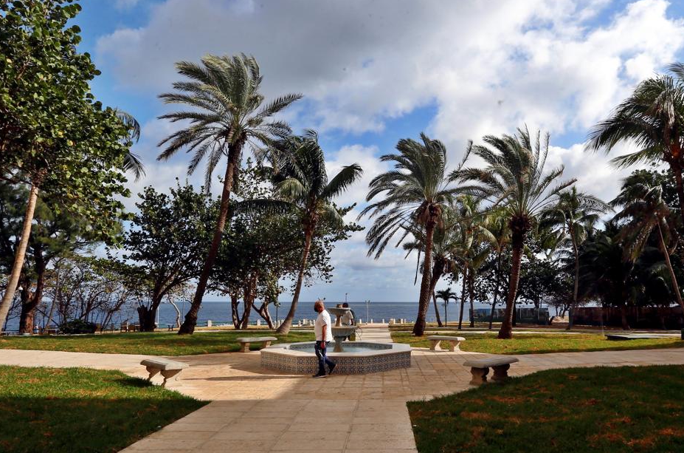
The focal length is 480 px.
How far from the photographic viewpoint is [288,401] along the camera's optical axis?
27.0ft

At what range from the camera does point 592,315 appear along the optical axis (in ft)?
126

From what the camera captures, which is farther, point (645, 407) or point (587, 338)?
point (587, 338)

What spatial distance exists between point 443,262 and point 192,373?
72.2 ft

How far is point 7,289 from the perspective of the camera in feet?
62.4

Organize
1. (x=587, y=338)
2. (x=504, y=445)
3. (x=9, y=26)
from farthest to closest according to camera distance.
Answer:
(x=587, y=338) → (x=9, y=26) → (x=504, y=445)

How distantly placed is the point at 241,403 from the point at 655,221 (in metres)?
25.6

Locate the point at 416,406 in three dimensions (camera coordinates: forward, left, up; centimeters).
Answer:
(738, -119, -284)

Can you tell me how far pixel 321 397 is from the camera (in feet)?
28.1

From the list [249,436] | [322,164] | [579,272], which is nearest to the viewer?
[249,436]

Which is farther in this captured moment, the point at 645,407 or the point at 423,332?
the point at 423,332

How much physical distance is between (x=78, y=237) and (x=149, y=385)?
21.2 m

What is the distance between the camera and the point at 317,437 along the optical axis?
19.1ft

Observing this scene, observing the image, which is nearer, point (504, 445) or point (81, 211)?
point (504, 445)

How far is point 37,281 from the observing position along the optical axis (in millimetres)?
27943

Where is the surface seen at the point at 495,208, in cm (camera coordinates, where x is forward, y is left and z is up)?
(2146, -705, 79)

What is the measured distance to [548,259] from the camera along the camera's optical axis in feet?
154

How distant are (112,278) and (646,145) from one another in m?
32.8

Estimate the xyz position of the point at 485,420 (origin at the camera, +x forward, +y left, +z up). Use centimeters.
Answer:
(600, -188, -255)

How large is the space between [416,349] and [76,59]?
1350 centimetres

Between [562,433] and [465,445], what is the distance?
3.97 feet

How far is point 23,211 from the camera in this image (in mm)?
26372

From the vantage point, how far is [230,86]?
72.0ft
